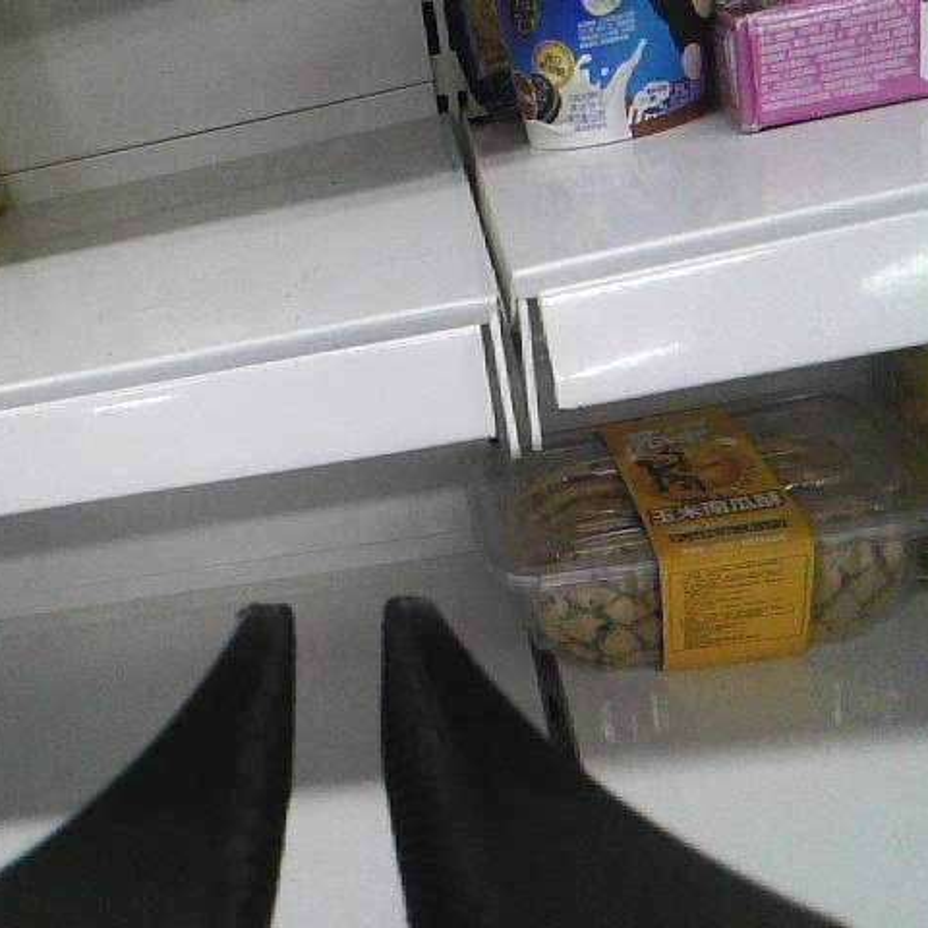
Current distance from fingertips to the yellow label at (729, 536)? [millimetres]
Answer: 399 mm
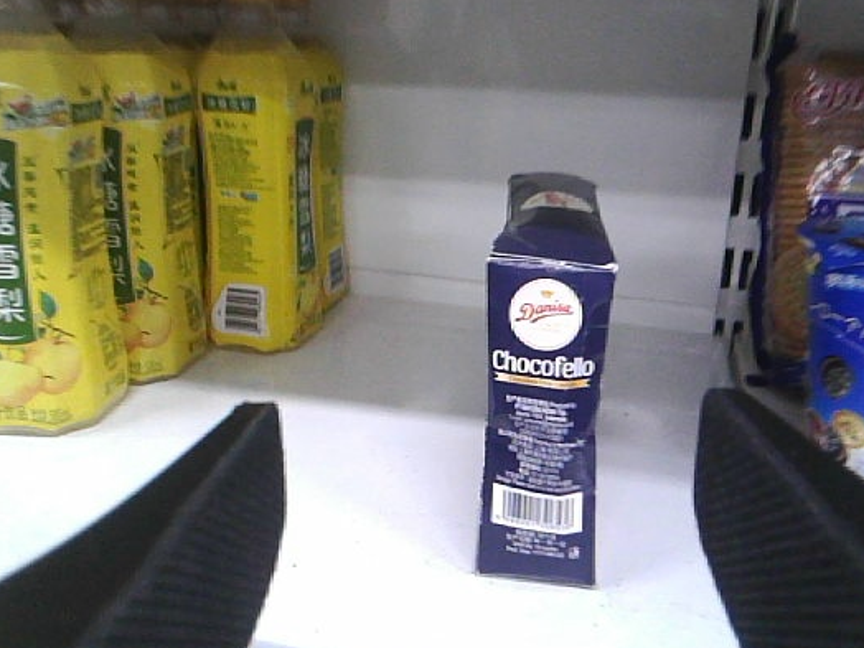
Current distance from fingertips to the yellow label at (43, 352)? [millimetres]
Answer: 316 mm
